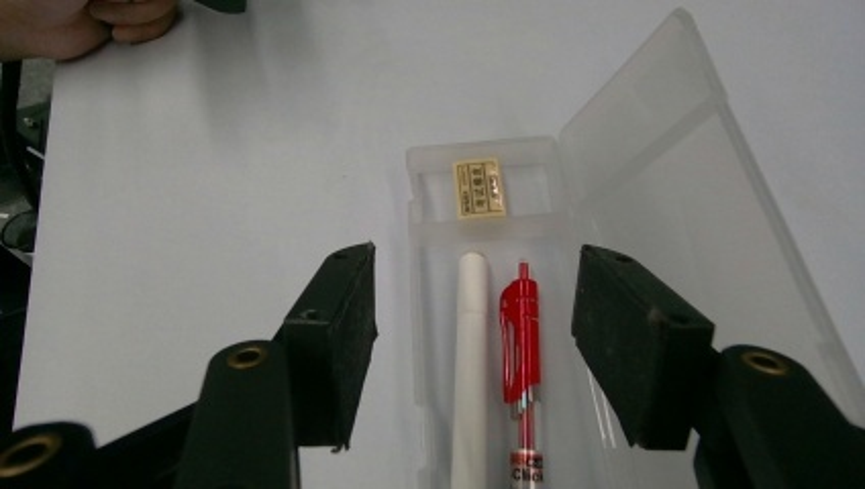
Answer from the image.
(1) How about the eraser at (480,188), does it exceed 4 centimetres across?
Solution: No.
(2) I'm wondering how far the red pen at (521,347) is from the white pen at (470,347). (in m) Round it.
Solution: About 0.02 metres, straight-line.
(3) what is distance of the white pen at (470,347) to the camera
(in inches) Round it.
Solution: That's 7 inches.
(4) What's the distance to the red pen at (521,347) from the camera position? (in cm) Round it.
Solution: The camera is 18 centimetres from the red pen at (521,347).
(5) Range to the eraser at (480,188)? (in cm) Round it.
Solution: 21 centimetres, roughly.
